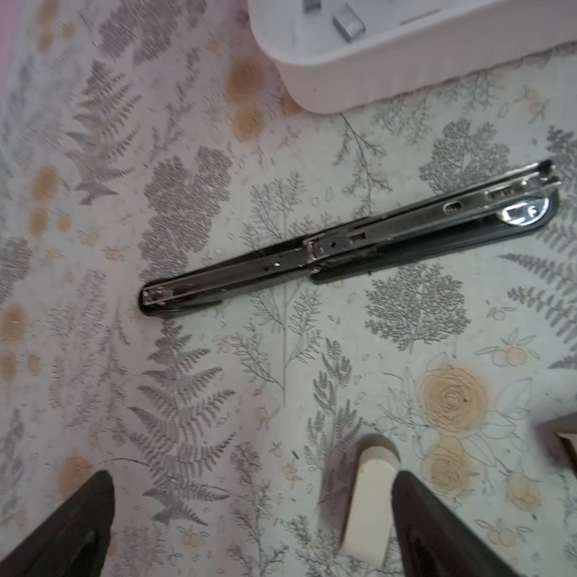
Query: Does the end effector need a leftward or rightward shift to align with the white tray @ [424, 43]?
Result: Confirmed: right.
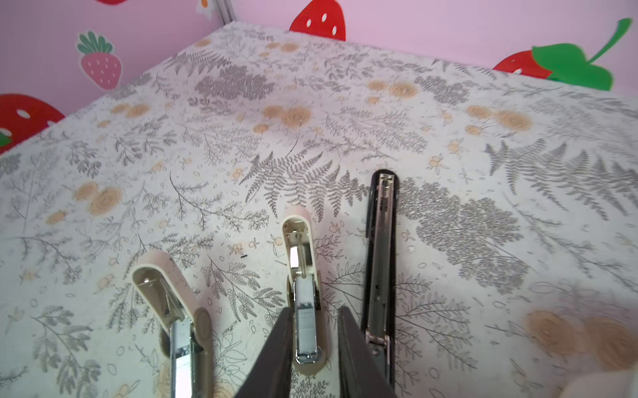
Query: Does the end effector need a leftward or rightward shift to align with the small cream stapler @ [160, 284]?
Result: Confirmed: left.
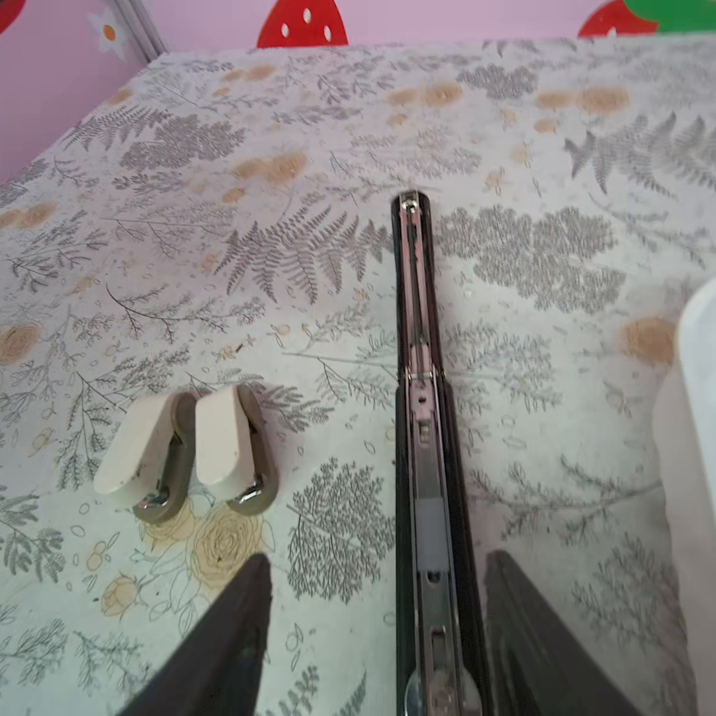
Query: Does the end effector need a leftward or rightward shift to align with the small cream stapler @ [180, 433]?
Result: Confirmed: left.
